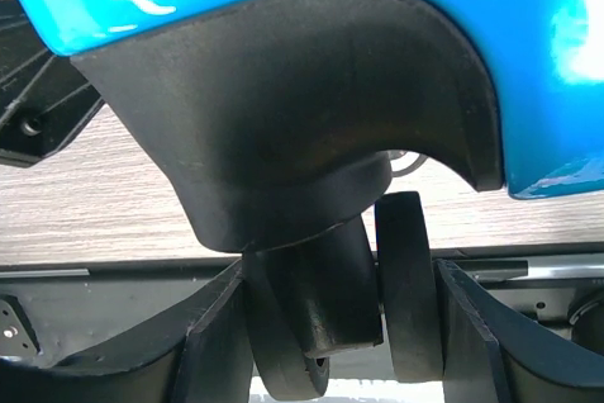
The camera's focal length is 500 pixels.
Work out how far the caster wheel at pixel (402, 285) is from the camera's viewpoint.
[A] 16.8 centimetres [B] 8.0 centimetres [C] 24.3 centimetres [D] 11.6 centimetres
D
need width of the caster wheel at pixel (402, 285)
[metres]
0.013 metres
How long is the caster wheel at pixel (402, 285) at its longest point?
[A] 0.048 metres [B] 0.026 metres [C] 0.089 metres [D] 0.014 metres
A
